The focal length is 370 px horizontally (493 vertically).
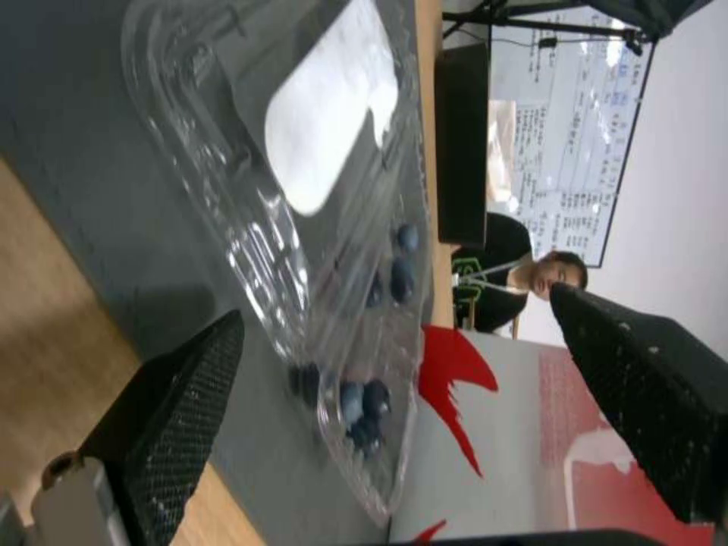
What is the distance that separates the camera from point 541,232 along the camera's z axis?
9.004ft

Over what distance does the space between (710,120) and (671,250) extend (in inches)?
27.08

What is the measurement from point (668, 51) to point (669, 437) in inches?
108.05

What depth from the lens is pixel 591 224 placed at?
8.511ft

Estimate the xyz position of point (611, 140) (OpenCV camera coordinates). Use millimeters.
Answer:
(1546, -635, 2281)

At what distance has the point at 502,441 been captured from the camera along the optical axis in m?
0.363

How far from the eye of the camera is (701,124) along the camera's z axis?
7.089 ft

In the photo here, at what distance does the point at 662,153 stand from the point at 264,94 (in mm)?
2908

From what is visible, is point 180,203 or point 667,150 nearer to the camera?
point 180,203

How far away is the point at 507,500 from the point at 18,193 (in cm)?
37.1

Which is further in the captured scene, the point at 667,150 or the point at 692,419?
the point at 667,150

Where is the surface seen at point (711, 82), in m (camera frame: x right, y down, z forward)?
(1.959, -0.820, 2.063)

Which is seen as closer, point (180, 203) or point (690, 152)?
point (180, 203)

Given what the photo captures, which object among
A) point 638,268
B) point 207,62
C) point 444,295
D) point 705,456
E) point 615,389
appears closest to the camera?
point 705,456

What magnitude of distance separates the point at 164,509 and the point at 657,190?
3.065m

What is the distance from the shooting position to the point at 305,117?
5.15 inches

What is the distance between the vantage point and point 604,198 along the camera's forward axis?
248.0cm

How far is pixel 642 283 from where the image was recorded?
2.713 metres

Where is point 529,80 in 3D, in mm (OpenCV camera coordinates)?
(1017, -902, 2246)

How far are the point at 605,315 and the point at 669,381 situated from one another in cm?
2.2

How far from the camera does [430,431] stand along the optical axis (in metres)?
0.388

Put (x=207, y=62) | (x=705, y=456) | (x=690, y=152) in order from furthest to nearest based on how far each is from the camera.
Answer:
(x=690, y=152)
(x=207, y=62)
(x=705, y=456)

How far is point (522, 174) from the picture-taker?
258.4 centimetres
